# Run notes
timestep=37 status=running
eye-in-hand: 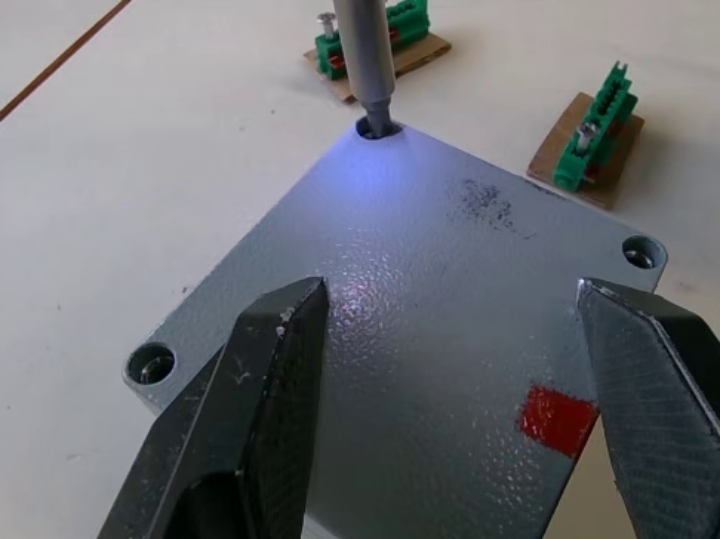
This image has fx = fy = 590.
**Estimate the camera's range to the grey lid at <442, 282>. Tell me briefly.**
Roughly 0.107 metres.

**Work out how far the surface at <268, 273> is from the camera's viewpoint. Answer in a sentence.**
I'd estimate 0.112 metres.

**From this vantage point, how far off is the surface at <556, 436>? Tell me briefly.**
About 0.091 metres.

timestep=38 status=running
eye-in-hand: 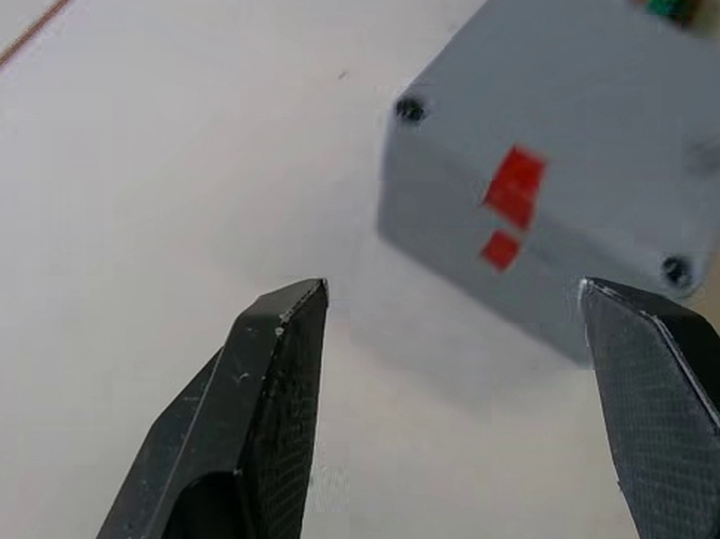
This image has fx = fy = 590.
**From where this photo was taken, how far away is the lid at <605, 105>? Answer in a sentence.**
It's roughly 0.134 metres from the lens.

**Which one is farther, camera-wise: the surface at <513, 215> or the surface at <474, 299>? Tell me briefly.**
Looks like the surface at <474, 299>.

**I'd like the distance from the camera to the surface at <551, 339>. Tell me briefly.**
0.160 metres or so.

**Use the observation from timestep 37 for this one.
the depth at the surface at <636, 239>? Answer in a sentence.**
That's 0.108 metres.

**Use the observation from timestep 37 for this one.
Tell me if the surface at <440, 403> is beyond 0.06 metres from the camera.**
yes

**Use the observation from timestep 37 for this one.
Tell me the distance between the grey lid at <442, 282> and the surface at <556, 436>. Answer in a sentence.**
It comes to 0.033 metres.

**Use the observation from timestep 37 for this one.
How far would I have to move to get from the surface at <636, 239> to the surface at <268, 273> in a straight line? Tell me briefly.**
Straight line: 0.071 metres.

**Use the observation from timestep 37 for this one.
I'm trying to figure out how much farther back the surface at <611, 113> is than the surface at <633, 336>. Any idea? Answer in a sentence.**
It's 0.101 metres deeper.

